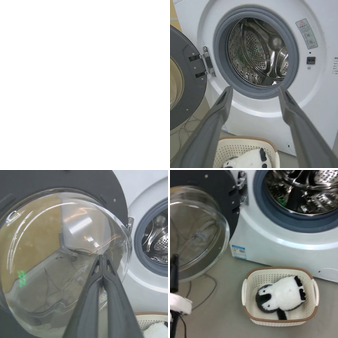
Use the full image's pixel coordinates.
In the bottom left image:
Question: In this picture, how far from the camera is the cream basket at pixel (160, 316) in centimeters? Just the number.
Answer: 47.1

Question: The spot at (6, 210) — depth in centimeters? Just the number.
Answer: 17.9

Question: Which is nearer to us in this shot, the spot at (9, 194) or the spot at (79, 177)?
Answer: spot at (9, 194)

